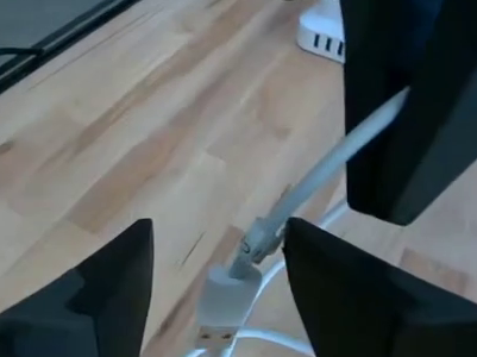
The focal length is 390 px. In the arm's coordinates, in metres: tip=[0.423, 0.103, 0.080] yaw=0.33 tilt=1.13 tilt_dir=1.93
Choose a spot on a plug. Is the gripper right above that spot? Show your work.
Plug: at (224, 305)
Going straight down, the gripper lands at: (220, 350)
Gap right in the image ~ -0.001 m
Gap up in the image ~ -0.018 m (as if seen from straight overhead; perspective puts the point's pixel above the landing spot)
Image right, in the arm's axes = (cos(yaw), sin(yaw)) = (cos(0.33), sin(0.33)) = (0.946, 0.324)
Image up, in the arm's axes = (-sin(yaw), cos(yaw)) = (-0.324, 0.946)
Move = gap right * image right + gap up * image up = -0.001 * (0.946, 0.324) + (-0.018) * (-0.324, 0.946) = (0.005, -0.017) m
New position = tip + move = (0.423, 0.103) + (0.005, -0.017) = (0.428, 0.086) m
Length of the move = sqrt(0.005**2 + (-0.017)**2) = 0.018 m
Lined up (within 0.02 m)? 0.018 < 0.02, so yes
